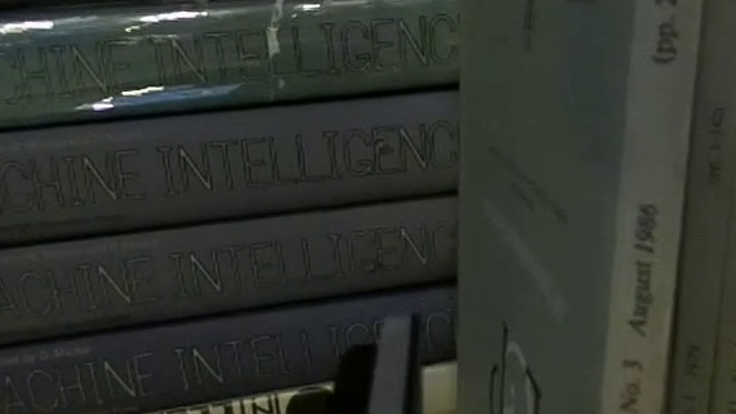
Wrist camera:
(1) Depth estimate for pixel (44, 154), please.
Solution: Approximately 13.6 in.
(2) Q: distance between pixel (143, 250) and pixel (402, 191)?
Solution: Approximately 4.1 in.
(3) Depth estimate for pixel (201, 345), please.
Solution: Approximately 14.5 in.
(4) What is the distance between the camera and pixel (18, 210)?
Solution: Approximately 13.8 in.
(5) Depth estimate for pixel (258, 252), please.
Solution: Approximately 14.2 in.
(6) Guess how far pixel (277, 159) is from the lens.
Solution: Approximately 13.9 in.
